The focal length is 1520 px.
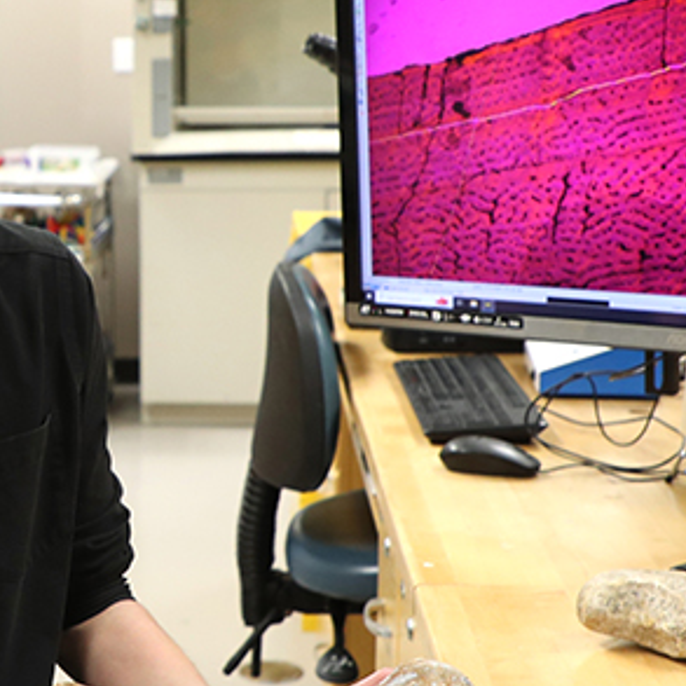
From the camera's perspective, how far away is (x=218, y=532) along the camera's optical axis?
3915 mm

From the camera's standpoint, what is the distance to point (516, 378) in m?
2.03

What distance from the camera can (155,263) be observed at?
4835mm

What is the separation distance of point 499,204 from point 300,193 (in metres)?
3.33

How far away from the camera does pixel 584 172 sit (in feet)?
4.69

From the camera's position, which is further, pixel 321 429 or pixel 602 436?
pixel 321 429

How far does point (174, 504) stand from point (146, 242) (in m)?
1.05

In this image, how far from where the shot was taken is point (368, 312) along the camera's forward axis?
5.27 feet

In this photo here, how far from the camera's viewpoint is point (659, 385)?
192 centimetres

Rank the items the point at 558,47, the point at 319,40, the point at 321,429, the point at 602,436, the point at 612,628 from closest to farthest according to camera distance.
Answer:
the point at 612,628
the point at 558,47
the point at 602,436
the point at 321,429
the point at 319,40

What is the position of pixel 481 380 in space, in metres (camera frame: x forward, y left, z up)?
(1.94, -0.17, -0.05)

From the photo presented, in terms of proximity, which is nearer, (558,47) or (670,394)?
(558,47)

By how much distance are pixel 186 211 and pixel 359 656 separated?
2383 millimetres

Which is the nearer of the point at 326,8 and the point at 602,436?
the point at 602,436

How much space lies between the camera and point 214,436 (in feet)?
15.9

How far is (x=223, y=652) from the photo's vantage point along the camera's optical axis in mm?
3137

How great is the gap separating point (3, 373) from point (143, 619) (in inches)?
10.2

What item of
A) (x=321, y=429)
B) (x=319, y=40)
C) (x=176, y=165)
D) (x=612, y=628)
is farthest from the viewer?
(x=176, y=165)

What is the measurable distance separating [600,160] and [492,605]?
44cm

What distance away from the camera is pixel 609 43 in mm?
1387

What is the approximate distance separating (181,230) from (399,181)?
131 inches

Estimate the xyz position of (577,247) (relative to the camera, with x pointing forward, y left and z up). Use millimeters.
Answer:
(1445, -221, 91)

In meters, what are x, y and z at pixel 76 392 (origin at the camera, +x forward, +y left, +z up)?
(1.27, 0.22, -0.04)
